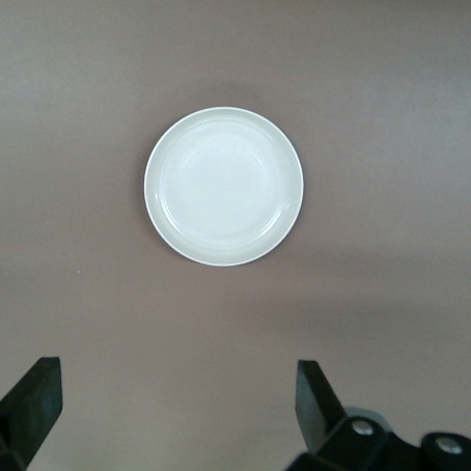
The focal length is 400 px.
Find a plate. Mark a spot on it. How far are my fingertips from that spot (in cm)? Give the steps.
Where the fingertips would meet: at (182, 369), depth ≈ 16.4 cm
Plate: at (223, 177), depth ≈ 51.6 cm
Forward = object depth - fingertip depth = 51.6 - 16.4 = 35.2 cm
Right of the fingertips ≈ 2.9 cm
Down from the fingertips ≈ -11.8 cm
Straight-line distance = √(forward² + right² + down²) = √(35.2² + 2.9² + (-11.8)²) = 37.2 cm
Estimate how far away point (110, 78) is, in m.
0.496
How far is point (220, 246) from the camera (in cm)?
52.8
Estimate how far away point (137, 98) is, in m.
0.502
